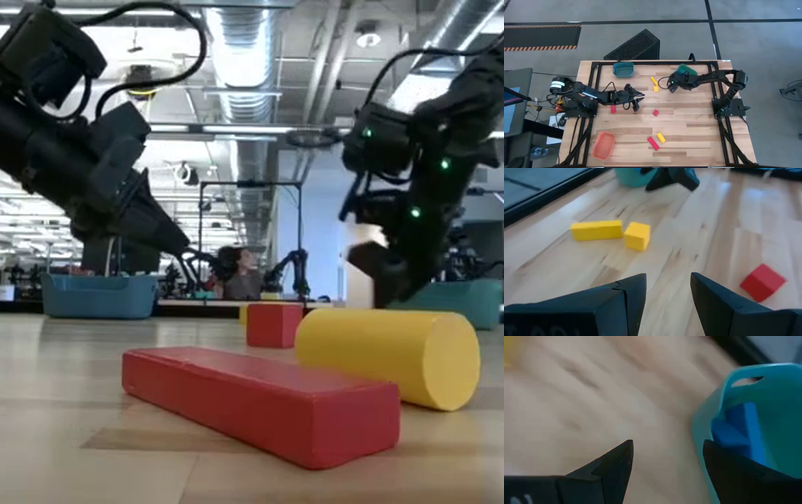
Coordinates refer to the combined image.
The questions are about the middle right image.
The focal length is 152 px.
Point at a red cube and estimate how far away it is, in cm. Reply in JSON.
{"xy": [761, 281], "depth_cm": 17.1}
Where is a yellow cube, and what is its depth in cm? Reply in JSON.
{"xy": [637, 235], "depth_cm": 21.0}
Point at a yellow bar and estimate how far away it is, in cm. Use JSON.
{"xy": [596, 229], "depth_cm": 23.0}
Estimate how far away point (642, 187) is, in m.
0.363
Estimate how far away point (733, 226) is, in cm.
28.0
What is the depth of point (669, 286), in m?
0.194
